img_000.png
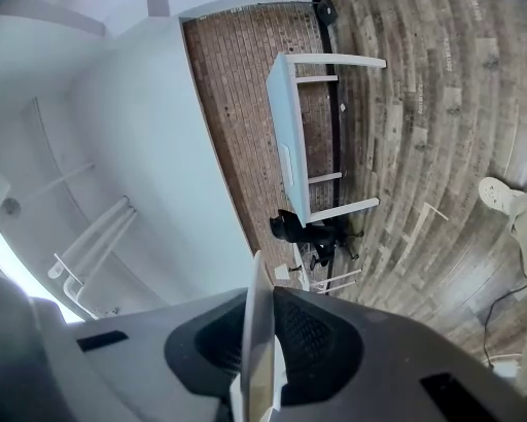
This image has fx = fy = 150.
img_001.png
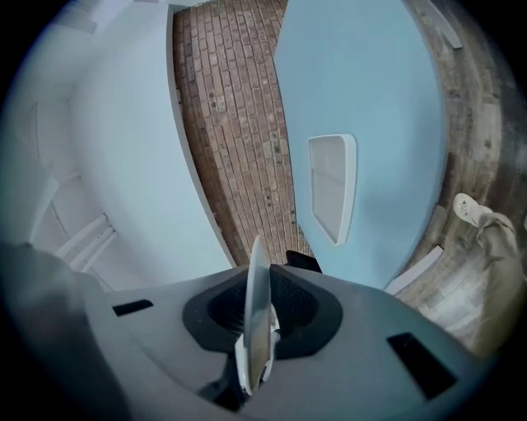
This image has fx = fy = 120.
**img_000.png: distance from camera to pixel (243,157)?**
Around 1.80 m.

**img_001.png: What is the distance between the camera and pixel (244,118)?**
Around 0.74 m.

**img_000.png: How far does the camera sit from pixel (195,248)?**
Around 2.33 m.

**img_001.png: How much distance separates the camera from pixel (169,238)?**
Around 1.00 m.

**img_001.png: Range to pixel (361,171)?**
Around 0.23 m.

